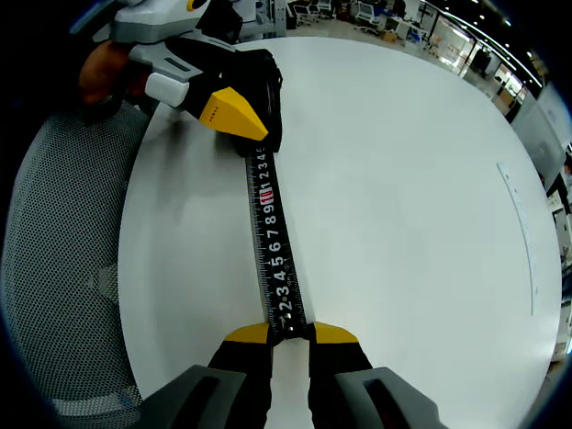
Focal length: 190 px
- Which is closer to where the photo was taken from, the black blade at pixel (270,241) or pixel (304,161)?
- the black blade at pixel (270,241)
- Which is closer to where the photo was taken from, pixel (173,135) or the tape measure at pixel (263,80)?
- the tape measure at pixel (263,80)
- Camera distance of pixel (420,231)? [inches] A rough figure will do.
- Depth: 6 inches.
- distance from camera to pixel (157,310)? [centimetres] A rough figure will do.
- Maybe 12 centimetres.
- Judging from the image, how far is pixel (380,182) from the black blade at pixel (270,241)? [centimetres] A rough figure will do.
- The distance is about 11 centimetres.
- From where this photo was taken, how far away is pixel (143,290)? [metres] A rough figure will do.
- It's 0.13 metres away.
